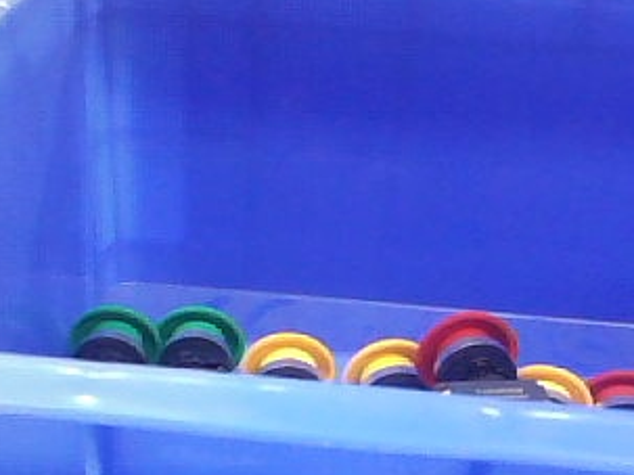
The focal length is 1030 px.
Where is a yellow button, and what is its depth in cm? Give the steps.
Location: (285, 354)
Endpoints: (247, 350), (332, 358)
Size in pixels = √((332 − 247)² + (358 − 350)²) = 85 px
Real size ≈ 3.4 cm
Depth = focal length × real size / size in pixels = 1030 × 3.4 / 85 = 41.2 cm
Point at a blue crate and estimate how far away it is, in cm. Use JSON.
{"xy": [227, 404], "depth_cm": 16.1}
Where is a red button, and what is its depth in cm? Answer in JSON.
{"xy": [467, 346], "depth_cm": 38.4}
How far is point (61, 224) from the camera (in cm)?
40.8
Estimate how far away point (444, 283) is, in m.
0.488
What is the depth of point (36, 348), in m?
0.384
